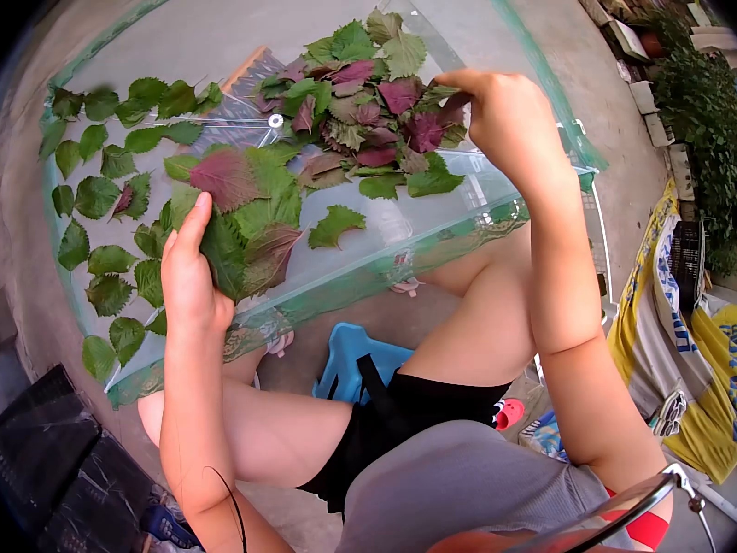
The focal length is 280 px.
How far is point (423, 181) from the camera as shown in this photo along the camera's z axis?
32.1 centimetres

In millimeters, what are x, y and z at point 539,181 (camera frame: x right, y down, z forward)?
(123, -70, 168)

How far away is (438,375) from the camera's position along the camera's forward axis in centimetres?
41.0

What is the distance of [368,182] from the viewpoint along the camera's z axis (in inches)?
13.99

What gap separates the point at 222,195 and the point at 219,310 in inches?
3.72

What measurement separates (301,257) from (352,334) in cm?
48.6

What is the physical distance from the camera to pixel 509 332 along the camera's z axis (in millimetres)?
326

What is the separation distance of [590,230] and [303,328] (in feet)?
2.823

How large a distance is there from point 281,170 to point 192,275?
0.358ft

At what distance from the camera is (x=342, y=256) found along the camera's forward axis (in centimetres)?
26.9

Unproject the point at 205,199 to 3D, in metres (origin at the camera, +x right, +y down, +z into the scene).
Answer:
(-0.131, -0.061, 0.193)

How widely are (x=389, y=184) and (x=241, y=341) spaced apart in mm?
253

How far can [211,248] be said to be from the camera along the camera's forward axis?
0.219 meters

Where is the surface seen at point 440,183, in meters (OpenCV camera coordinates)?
(0.084, -0.111, 0.315)

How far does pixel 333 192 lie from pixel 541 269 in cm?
26.8

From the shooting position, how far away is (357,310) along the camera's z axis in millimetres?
792

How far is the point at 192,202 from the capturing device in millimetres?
197

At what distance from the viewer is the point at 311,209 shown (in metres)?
0.347
